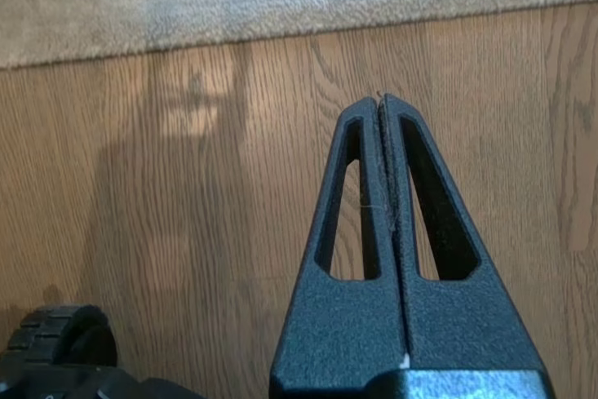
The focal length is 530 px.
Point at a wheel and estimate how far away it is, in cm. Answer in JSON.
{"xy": [64, 335], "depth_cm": 51.7}
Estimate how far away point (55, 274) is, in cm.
61.7
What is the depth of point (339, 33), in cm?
57.8
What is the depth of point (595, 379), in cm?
57.9
